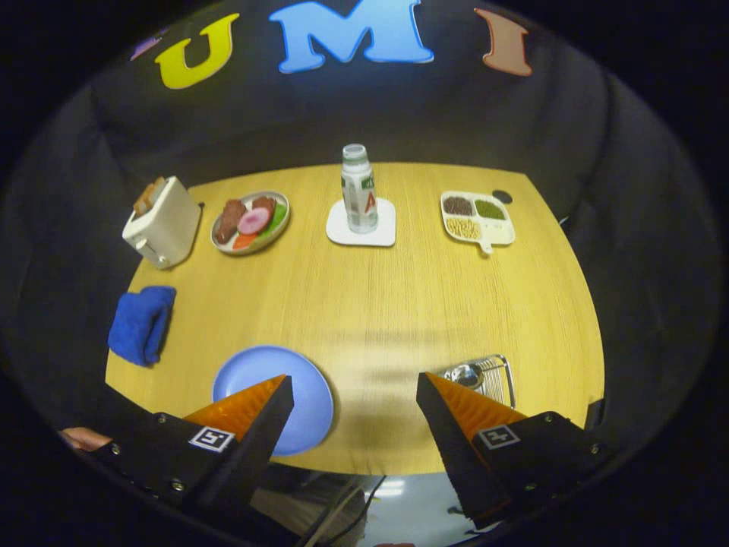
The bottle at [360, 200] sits forty-two centimetres from the camera.
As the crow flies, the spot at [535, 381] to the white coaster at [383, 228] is forty-four centimetres.
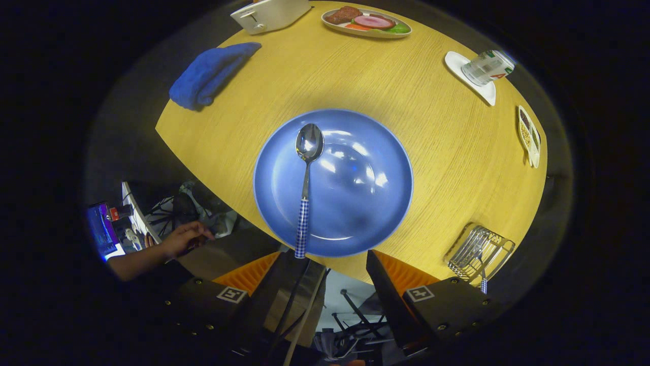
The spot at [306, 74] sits twenty-three centimetres from the camera.
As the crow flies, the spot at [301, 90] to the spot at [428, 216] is thirty-two centimetres.
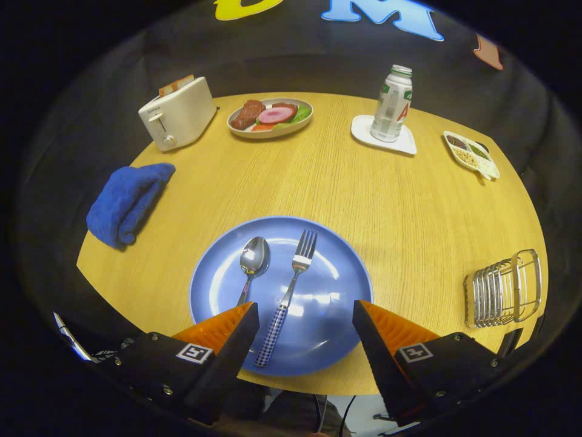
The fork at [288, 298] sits twenty-one centimetres from the camera.
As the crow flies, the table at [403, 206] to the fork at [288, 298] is twenty-two centimetres.
